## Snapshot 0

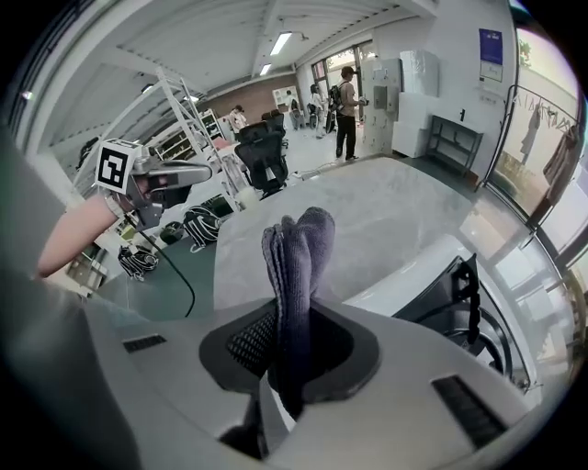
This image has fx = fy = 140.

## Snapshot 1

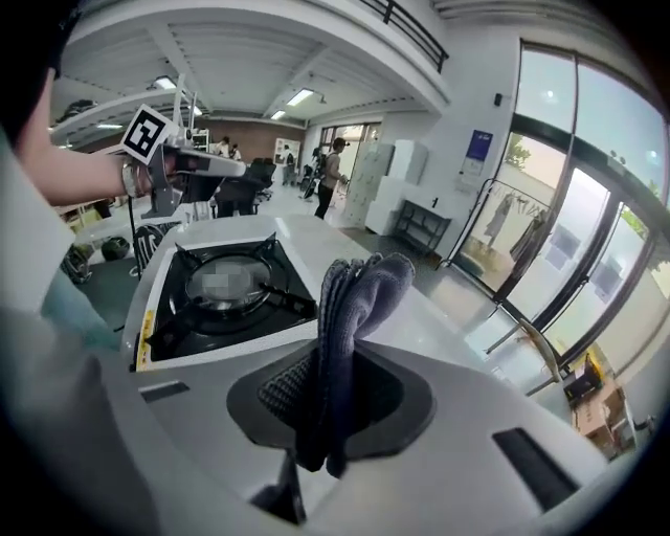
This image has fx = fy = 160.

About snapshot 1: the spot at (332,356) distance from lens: 7.7cm.
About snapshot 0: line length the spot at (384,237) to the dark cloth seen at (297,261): 22.1cm.
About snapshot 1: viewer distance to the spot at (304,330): 17.4cm.
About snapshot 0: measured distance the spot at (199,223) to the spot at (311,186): 120.8cm.
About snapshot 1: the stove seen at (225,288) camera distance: 19.2cm.
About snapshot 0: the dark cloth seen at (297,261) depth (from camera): 8.1cm.
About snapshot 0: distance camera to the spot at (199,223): 114.5cm.
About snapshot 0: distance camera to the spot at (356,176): 36.7cm.
